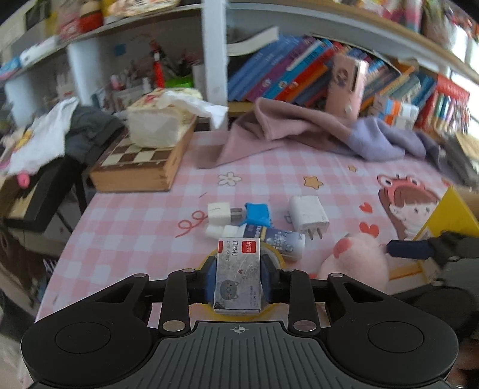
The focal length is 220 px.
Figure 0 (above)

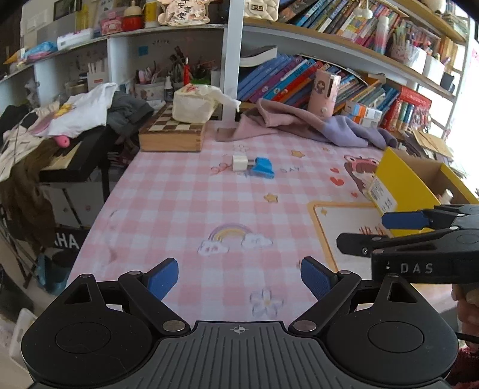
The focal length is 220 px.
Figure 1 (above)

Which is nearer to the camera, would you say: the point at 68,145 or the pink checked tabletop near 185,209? Measured from the camera, the closer of the point at 68,145 and the pink checked tabletop near 185,209 is the pink checked tabletop near 185,209.
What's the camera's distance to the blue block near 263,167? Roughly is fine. The camera depth at the blue block near 263,167 is 44 cm.
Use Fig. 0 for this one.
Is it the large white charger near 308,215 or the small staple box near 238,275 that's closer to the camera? Between the small staple box near 238,275 and the large white charger near 308,215, the nearer to the camera turns out to be the small staple box.
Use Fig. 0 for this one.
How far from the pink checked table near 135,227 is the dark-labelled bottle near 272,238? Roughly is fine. The distance of the dark-labelled bottle near 272,238 from the pink checked table near 135,227 is about 19 cm.
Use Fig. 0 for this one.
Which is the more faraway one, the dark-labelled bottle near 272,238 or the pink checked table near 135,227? Between the dark-labelled bottle near 272,238 and the pink checked table near 135,227, the more distant from the lens is the pink checked table.
